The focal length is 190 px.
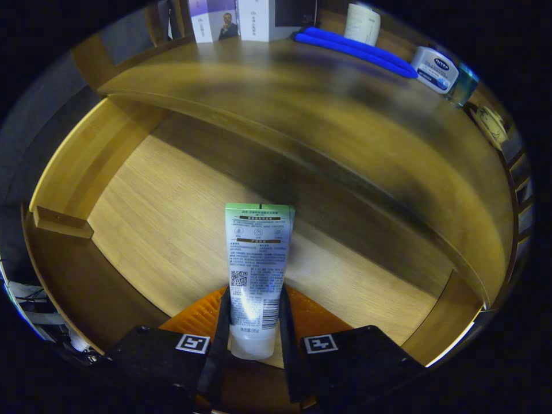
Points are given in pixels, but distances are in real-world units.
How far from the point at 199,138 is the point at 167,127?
6.3 cm

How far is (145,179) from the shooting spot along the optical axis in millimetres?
182

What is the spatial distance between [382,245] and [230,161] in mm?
193

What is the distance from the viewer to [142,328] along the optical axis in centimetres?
5.3

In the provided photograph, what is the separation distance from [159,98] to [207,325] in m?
0.155

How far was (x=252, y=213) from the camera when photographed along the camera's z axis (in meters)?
0.105

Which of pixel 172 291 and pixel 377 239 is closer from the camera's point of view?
pixel 172 291

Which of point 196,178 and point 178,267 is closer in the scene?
point 178,267

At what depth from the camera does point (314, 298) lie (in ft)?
0.513

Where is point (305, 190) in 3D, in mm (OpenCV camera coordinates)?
(29, -20, 187)

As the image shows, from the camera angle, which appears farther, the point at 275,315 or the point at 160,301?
the point at 160,301

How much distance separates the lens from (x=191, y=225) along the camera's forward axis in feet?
0.560

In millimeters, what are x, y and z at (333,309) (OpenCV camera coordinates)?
(60, 113, 153)

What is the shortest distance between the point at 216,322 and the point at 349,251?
14.0 centimetres

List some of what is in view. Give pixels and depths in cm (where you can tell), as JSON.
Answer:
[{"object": "pale wooden open drawer", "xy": [157, 230], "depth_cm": 16.6}, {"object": "brown wooden countertop", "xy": [324, 126]}, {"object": "white-and-green plastic tube", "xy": [258, 259], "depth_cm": 10.9}]

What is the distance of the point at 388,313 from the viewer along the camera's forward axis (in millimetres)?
152

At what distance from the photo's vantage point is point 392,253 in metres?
0.171

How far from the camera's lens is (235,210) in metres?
0.105
